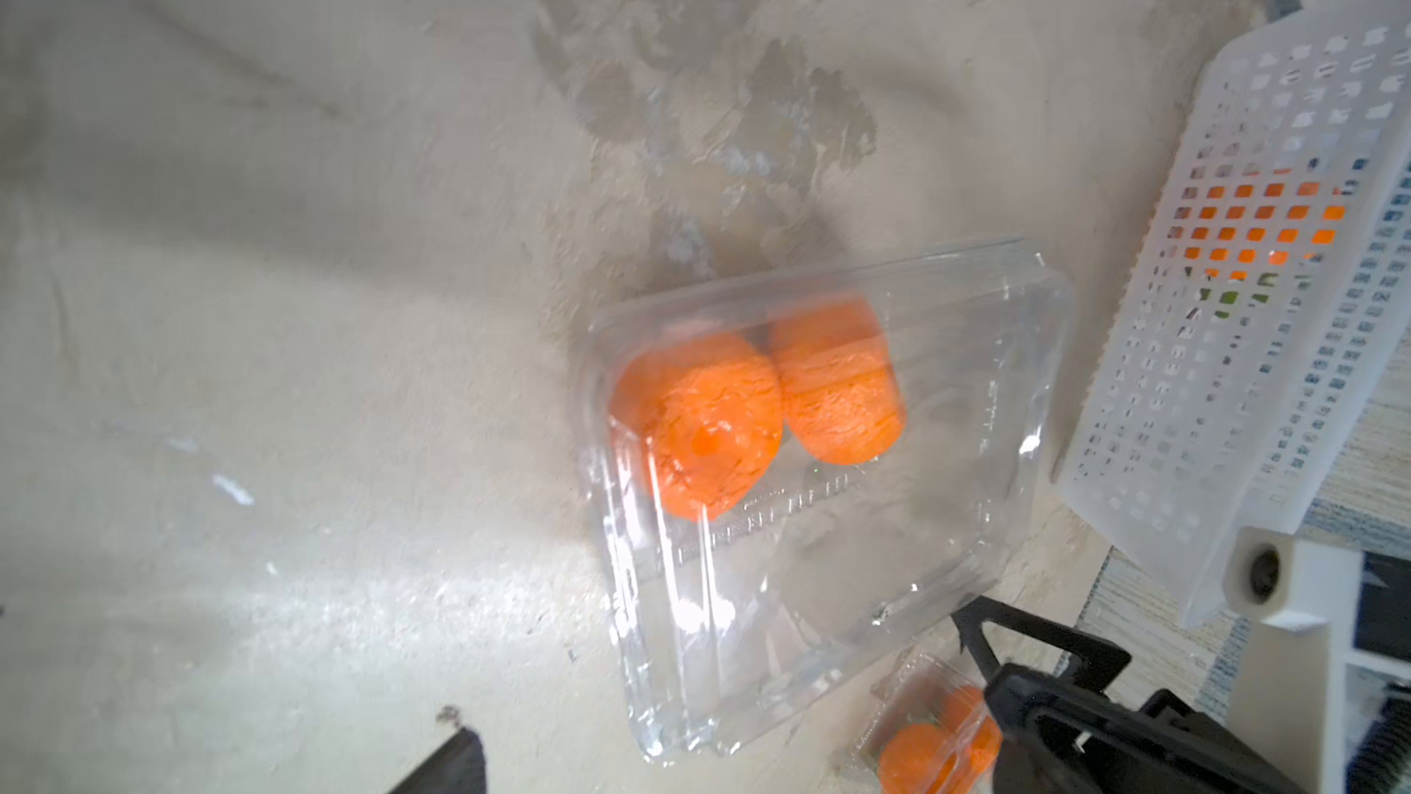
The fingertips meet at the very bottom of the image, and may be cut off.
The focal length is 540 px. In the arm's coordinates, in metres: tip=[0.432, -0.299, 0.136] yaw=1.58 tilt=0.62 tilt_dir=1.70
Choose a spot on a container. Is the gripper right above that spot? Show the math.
Container: pixel (781, 568)
Where the gripper would land: (548, 496)
Gap right in the picture ≈ 0.102 m
Gap up in the picture ≈ -0.068 m
Picture right, in the arm's axes = (cos(yaw), sin(yaw)) = (cos(1.58), sin(1.58)) = (-0.009, 1.000)
Picture up, in the arm's axes = (-sin(yaw), cos(yaw)) = (-1.000, -0.009)
Move = gap right * picture right + gap up * picture up = 0.102 * (-0.009, 1.000) + (-0.068) * (-1.000, -0.009) = (0.067, 0.103) m
Goal = tip + move = (0.432, -0.299) + (0.067, 0.103) = (0.499, -0.196) m
Distance to move = sqrt(0.067^2 + 0.103^2) = 0.123 m
Lined up (within 0.02 m)? 0.123 >= 0.02, so no
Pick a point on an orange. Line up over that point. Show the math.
Orange: pixel (696, 394)
Where the gripper would land: (548, 496)
Gap right in the picture ≈ 0.038 m
Gap up in the picture ≈ 0.035 m
Picture right, in the arm's axes = (cos(yaw), sin(yaw)) = (cos(1.58), sin(1.58)) = (-0.009, 1.000)
Picture up, in the arm's axes = (-sin(yaw), cos(yaw)) = (-1.000, -0.009)
Move = gap right * picture right + gap up * picture up = 0.038 * (-0.009, 1.000) + 0.035 * (-1.000, -0.009) = (-0.035, 0.038) m
Goal = tip + move = (0.432, -0.299) + (-0.035, 0.038) = (0.397, -0.261) m
Distance to move = sqrt((-0.035)^2 + 0.038^2) = 0.052 m
Lined up before the move (within 0.02 m)? 0.052 >= 0.02, so no
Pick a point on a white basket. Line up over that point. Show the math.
White basket: pixel (1352, 108)
Where the gripper would land: (548, 496)
Gap right in the picture ≈ 0.370 m
Gap up in the picture ≈ 0.124 m
Picture right, in the arm's axes = (cos(yaw), sin(yaw)) = (cos(1.58), sin(1.58)) = (-0.009, 1.000)
Picture up, in the arm's axes = (-sin(yaw), cos(yaw)) = (-1.000, -0.009)
Move = gap right * picture right + gap up * picture up = 0.370 * (-0.009, 1.000) + 0.124 * (-1.000, -0.009) = (-0.127, 0.369) m
Goal = tip + move = (0.432, -0.299) + (-0.127, 0.369) = (0.305, 0.070) m
Distance to move = sqrt((-0.127)^2 + 0.369^2) = 0.390 m
Lined up before the move (within 0.02 m)? 0.390 >= 0.02, so no
